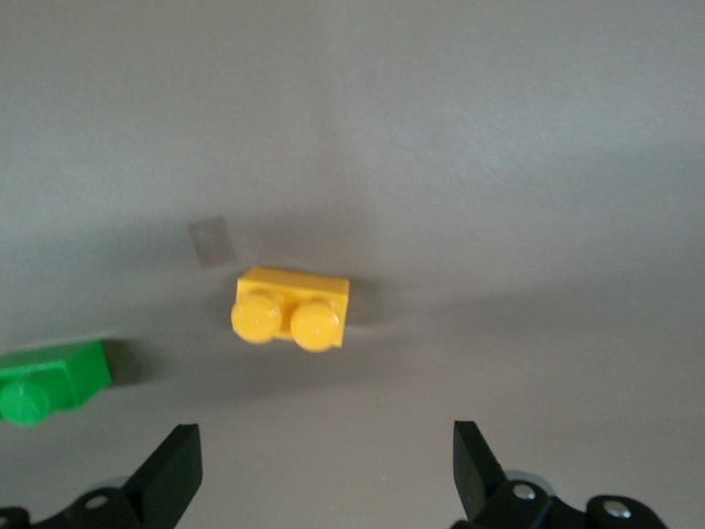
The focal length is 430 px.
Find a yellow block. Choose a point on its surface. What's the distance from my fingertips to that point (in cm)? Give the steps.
Where the fingertips would meet: pixel (329, 430), depth ≈ 16.4 cm
Yellow block: pixel (291, 308), depth ≈ 24.0 cm
Ahead = object depth - fingertip depth = 24.0 - 16.4 = 7.6 cm
Right of the fingertips ≈ -2.6 cm
Down from the fingertips ≈ -4.1 cm
Straight-line distance = √(ahead² + right² + down²) = √(7.6² + (-2.6)² + (-4.1)²) = 9.0 cm
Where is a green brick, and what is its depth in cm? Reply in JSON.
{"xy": [50, 382], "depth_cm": 23.3}
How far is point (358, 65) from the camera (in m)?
0.25
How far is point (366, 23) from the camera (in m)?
0.25
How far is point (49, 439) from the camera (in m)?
0.29
